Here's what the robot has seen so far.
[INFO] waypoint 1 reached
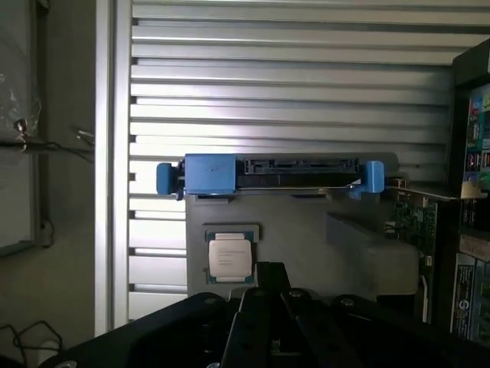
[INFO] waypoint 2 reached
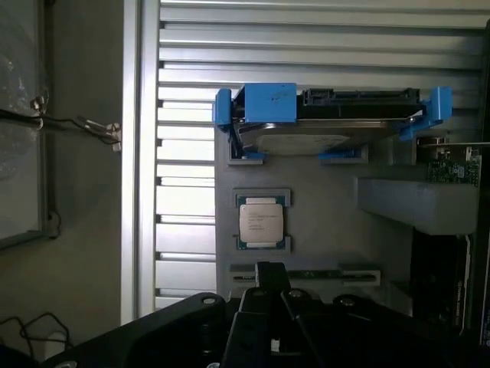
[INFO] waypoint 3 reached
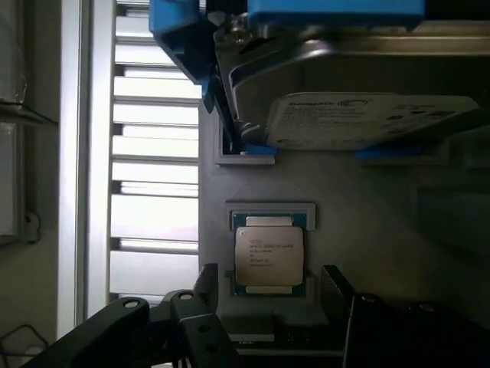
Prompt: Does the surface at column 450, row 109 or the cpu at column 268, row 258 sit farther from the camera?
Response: cpu at column 268, row 258

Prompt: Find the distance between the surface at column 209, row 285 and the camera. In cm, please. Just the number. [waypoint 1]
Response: 30.8

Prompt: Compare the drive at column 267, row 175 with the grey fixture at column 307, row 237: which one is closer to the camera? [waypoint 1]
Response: drive

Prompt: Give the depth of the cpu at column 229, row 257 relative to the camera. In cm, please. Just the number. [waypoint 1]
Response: 29.7

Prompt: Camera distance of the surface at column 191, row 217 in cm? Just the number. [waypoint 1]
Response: 31.0

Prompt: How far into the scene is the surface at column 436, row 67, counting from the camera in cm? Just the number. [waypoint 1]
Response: 30.6

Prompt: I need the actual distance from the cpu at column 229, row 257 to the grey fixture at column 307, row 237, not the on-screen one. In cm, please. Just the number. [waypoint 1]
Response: 8.1

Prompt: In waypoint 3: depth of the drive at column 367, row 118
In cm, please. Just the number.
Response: 10.2

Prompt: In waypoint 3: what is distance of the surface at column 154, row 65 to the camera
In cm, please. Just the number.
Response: 20.5

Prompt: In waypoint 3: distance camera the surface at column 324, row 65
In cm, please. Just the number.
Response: 5.9

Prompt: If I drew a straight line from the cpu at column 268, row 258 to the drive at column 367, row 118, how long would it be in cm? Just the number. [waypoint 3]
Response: 11.2

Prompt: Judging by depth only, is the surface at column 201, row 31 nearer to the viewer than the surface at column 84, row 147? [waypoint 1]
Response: yes

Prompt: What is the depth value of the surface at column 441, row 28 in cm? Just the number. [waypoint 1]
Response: 30.2

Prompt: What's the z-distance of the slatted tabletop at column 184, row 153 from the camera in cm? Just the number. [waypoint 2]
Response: 31.3

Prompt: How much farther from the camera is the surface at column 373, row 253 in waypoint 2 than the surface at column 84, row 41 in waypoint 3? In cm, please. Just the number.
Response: 10.0

